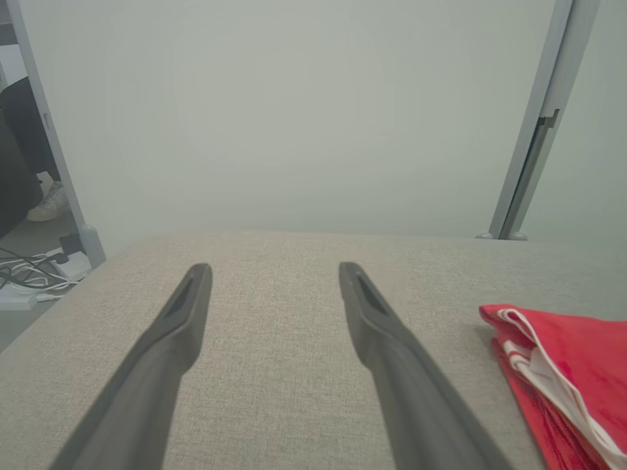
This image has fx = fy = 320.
the depth at pixel x=518, y=64 in cm? A rough figure will do. Tell me briefly. Answer: Pixel x=518, y=64 appears at a camera distance of 62 centimetres.
how far away is the garment near x=601, y=365 from the camera in this shot
(Unit: cm) A rough figure will do. Use a full sentence. Answer: The camera's distance to the garment near x=601, y=365 comes out to 21 centimetres.
what is distance between the garment near x=601, y=365 and pixel x=518, y=64
(Unit: cm) A rough figure will do. Use a full sentence. Answer: The actual distance between the garment near x=601, y=365 and pixel x=518, y=64 is close to 60 centimetres.
how far away is pixel x=443, y=49 from the camera in this shot
(Unit: cm) A rough figure will do. Tell me briefly. Answer: Pixel x=443, y=49 lies at roughly 61 centimetres from the camera.
Which has more distance from the camera: pixel x=478, y=115 or pixel x=409, y=363? Use a full sentence. Answer: Comparing pixel x=478, y=115 and pixel x=409, y=363, the more distant object is pixel x=478, y=115.
Range to pixel x=554, y=229 in cm? A rough figure will do. Tell me briefly. Answer: The range from the camera to pixel x=554, y=229 is 75 centimetres.
Which is further into the scene, pixel x=568, y=316 or pixel x=324, y=97? Use a full sentence. Answer: Of pixel x=568, y=316 and pixel x=324, y=97, the more distant from the viewpoint is pixel x=324, y=97.
Between pixel x=324, y=97 and pixel x=568, y=316, what's the distance in cm? A rough figure will do. Tell me briefly. Answer: As the crow flies, pixel x=324, y=97 to pixel x=568, y=316 is 54 centimetres.
